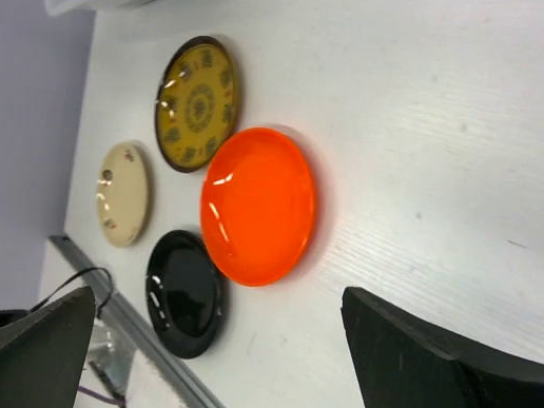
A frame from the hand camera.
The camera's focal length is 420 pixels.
Q1. Is the gripper to the left of the metal rail in the image?
A1. no

Q2. Would the hand remain short of the round orange plate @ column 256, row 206 following a 0.1 m forward move along its axis?
A2. yes

Q3. Give the horizontal offset in the image from the fingertips to the round orange plate.
A3. I'd say 0.038 m to the right.

Q4. How far is it, along the gripper's heading, from the fingertips to the metal rail?
A4. 0.085 m ahead.

